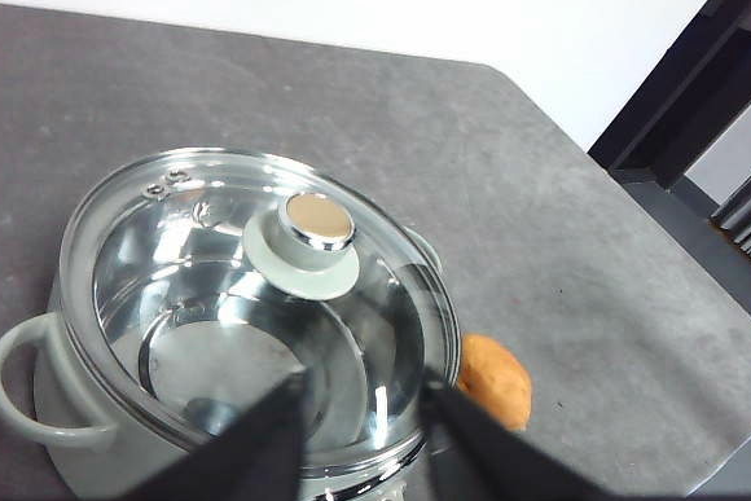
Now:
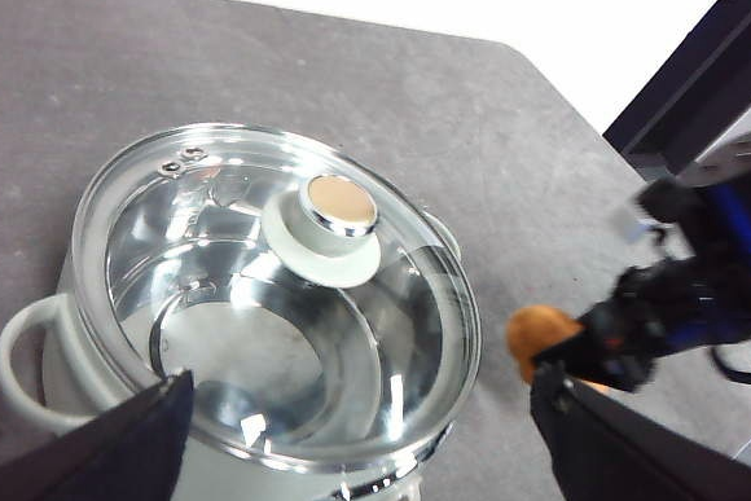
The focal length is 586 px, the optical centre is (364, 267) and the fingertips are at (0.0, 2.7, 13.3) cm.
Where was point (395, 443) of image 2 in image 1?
[379, 447]
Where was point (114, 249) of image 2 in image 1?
[102, 271]
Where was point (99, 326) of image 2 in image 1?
[86, 343]
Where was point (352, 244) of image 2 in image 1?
[331, 257]
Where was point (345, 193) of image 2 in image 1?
[322, 209]
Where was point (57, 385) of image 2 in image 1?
[48, 401]
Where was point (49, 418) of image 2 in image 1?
[40, 432]
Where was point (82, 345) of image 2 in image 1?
[70, 361]
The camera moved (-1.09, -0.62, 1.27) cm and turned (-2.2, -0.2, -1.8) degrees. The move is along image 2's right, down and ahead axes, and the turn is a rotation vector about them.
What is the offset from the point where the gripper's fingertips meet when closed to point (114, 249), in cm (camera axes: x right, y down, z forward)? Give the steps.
In image 1: (102, 271)
Lens distortion: small, but the parallax is too slight for a reliable depth
Depth by eye ≈ 32.3 cm
Right of the camera = (x − centre x) × depth ÷ focal length = (114 − 364) × 32.3 ÷ 586 = -13.8 cm
Down from the camera = (y − centre y) × depth ÷ focal length = (249 − 267) × 32.3 ÷ 586 = -1.0 cm
Offset = (right, down, depth) − fingertips = (-13.8, -1.0, 32.3) − (0.0, 2.7, 13.3) = (-13.8, -3.7, 19.0) cm
Is that point where the fingertips would close? no
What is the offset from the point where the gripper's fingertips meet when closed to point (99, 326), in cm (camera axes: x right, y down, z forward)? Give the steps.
In image 1: (86, 343)
Lens distortion: small
With the camera's turn undone = (86, 343) rotated by (2.2, 0.2, 1.8) degrees = (88, 311)
Disparity in y = 311 − 326 = -15 px
Pixels from centre = 311 − 267 = 44 px
Depth = (focal length × move down − pixels from centre × move ahead) ÷ disparity = (586 × (-0.62) − 44 × 1.27) ÷ (-15) = (-363.32 − 55.88) ÷ (-15) = -419.2 ÷ (-15) = 27.9 cm
Right of the camera = (x − centre x) × depth ÷ focal length = (99 − 364) × 27.9 ÷ 586 = -12.6 cm
Down from the camera = (y − centre y) × depth ÷ focal length = (326 − 267) × 27.9 ÷ 586 = 2.8 cm
Offset = (right, down, depth) − fingertips = (-12.6, 2.8, 27.9) − (0.0, 2.7, 13.3) = (-12.6, 0.1, 14.6) cm
Is that point where the fingertips would close? no
